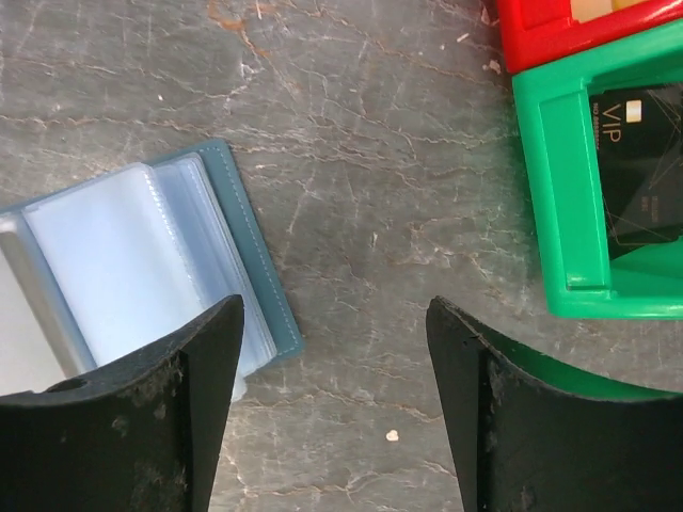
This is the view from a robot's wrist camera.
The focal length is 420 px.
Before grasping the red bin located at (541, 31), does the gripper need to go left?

No

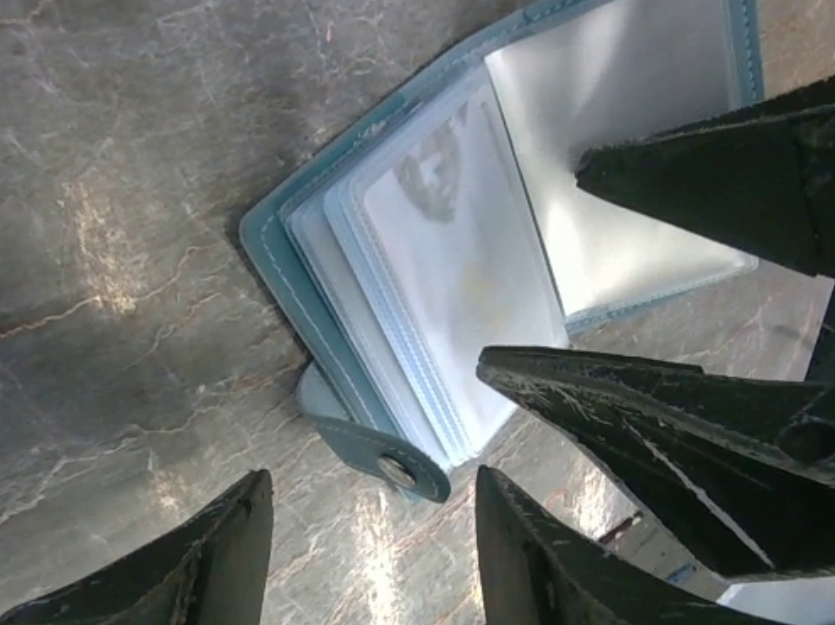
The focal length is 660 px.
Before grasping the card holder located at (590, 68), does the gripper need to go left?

No

